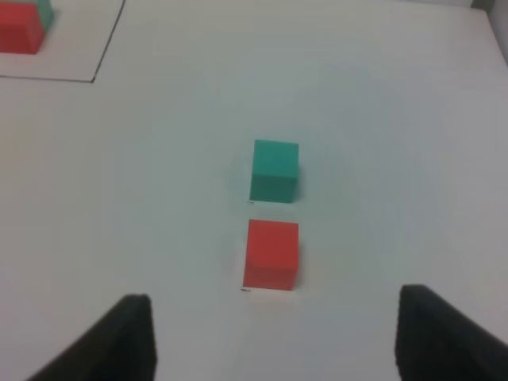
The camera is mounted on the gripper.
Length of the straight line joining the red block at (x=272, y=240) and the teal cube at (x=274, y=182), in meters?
0.066 m
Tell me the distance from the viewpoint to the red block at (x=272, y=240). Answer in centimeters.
37.3 cm
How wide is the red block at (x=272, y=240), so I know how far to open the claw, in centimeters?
4.0 cm
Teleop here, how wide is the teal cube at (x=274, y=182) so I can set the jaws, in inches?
1.5 in
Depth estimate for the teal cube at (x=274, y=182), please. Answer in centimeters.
41.9 cm
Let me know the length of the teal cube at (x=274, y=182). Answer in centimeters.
5.5 cm
